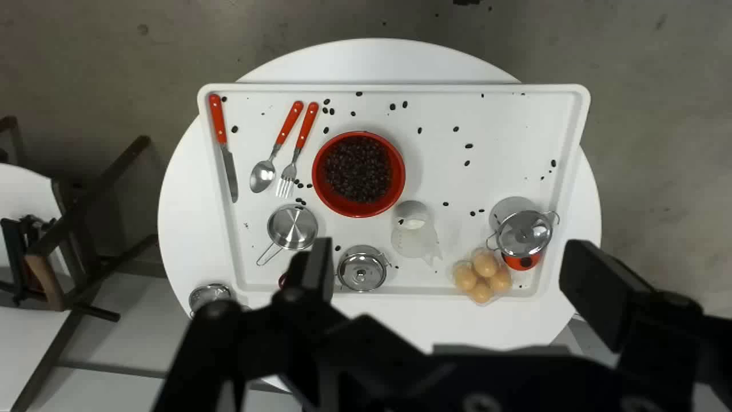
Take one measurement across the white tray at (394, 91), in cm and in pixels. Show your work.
Real span ~ 66.4 cm
Edges: (216, 191), (570, 193)
Apparent span = sqrt((570 - 216)**2 + (193 - 191)**2) = 354 px
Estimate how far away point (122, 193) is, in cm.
179.2
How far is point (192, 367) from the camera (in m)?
0.09
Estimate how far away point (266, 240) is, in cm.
87.2
